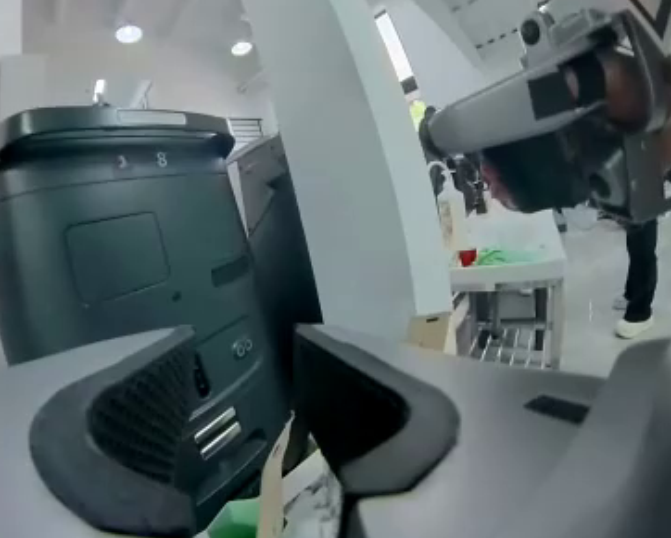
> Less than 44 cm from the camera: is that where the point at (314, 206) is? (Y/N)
N
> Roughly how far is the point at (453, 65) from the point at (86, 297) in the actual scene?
~5346 mm
